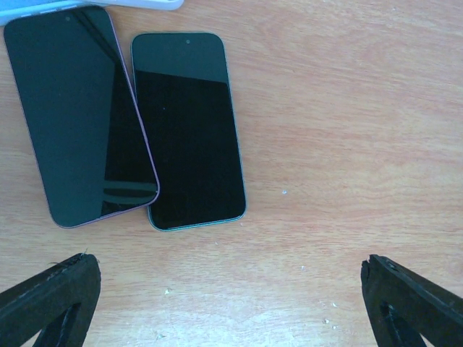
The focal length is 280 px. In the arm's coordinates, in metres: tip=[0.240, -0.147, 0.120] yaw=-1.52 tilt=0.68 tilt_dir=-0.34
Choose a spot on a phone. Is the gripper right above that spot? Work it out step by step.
Phone: at (87, 134)
Where the gripper would land: (186, 243)
Gap right in the picture ≈ -0.068 m
Gap up in the picture ≈ 0.072 m
Picture right, in the arm's axes = (cos(yaw), sin(yaw)) = (cos(-1.52), sin(-1.52)) = (0.051, -0.999)
Picture up, in the arm's axes = (-sin(yaw), cos(yaw)) = (0.999, 0.051)
Move = gap right × picture right + gap up × picture up = -0.068 × (0.051, -0.999) + 0.072 × (0.999, 0.051) = (0.068, 0.072) m
New position = tip + move = (0.240, -0.147) + (0.068, 0.072) = (0.308, -0.075) m
Distance to move = √(0.068² + 0.072²) = 0.099 m
Lined up (within 0.02 m)? 0.099 ≥ 0.02, so no
